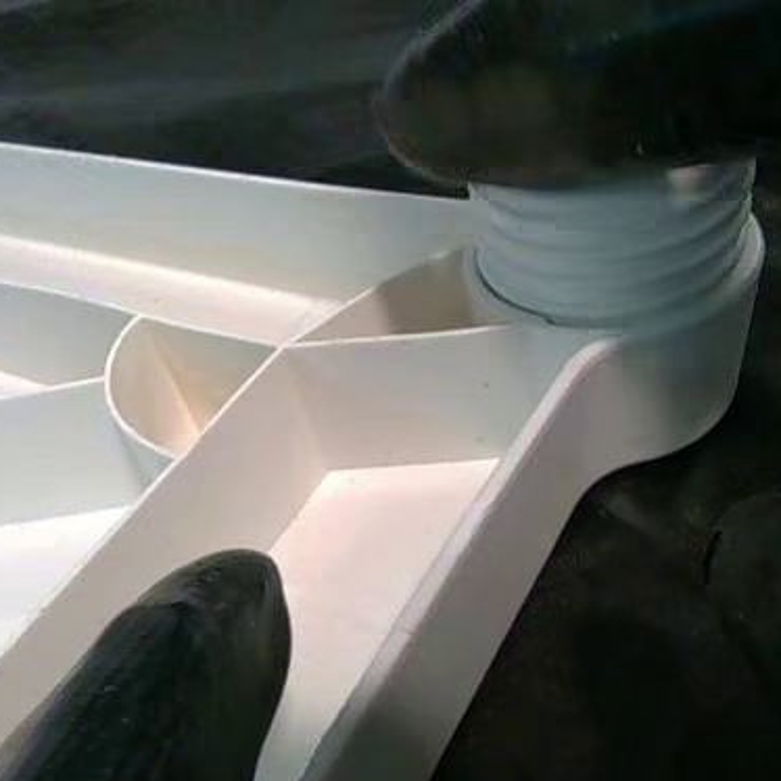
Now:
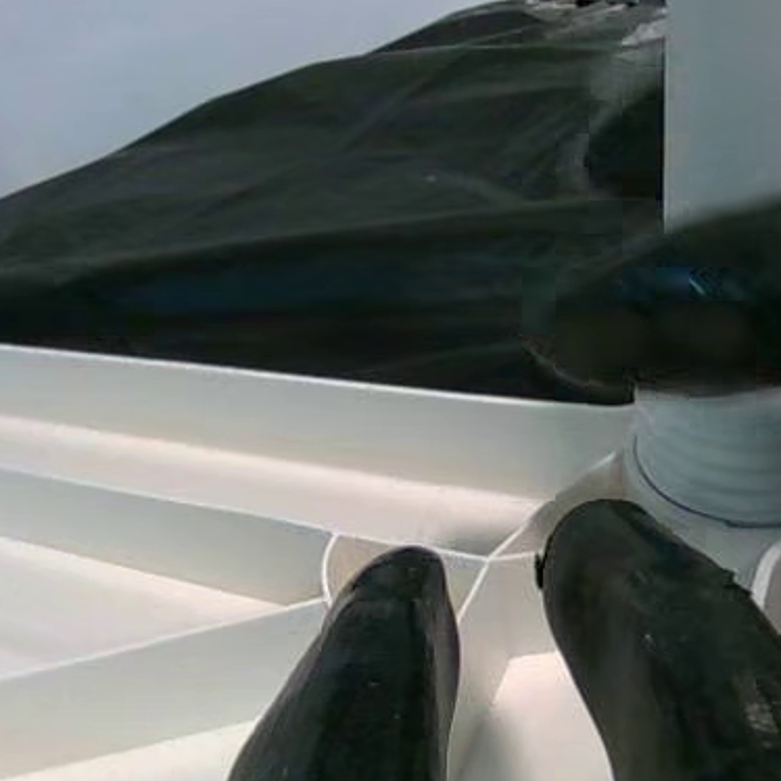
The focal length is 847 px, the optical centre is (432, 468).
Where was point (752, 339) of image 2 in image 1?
on the gripper
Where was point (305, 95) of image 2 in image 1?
out of view
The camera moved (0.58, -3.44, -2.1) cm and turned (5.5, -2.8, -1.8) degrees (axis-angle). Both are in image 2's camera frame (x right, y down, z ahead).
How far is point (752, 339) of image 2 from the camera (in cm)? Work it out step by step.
Same point in image 1: it moves with the camera, so can't triangulate
Depth ≈ 10.5 cm
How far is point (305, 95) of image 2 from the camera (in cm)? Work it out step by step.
Same point in image 1: out of view, so can't triangulate
Depth ≈ 46.8 cm
